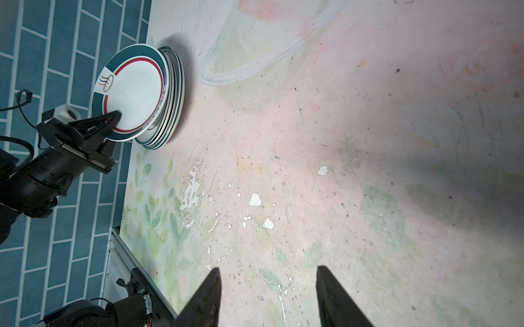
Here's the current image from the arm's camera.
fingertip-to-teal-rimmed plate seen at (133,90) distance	43.4 cm
